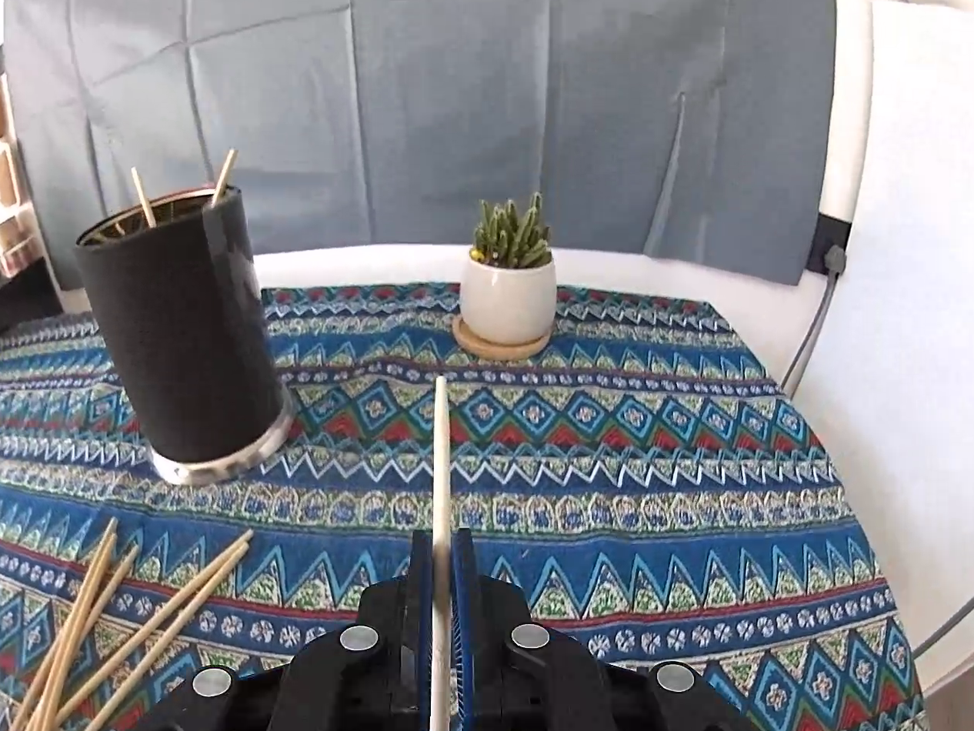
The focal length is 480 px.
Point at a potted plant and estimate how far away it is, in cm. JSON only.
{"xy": [511, 272], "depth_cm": 32.6}
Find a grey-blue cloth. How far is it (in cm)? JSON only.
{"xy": [391, 74], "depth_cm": 40.6}
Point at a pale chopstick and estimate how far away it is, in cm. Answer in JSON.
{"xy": [101, 719], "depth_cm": 15.6}
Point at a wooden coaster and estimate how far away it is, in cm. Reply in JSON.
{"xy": [494, 352], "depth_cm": 36.9}
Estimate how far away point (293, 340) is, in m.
0.407
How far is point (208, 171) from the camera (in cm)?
48.8
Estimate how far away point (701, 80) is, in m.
0.358
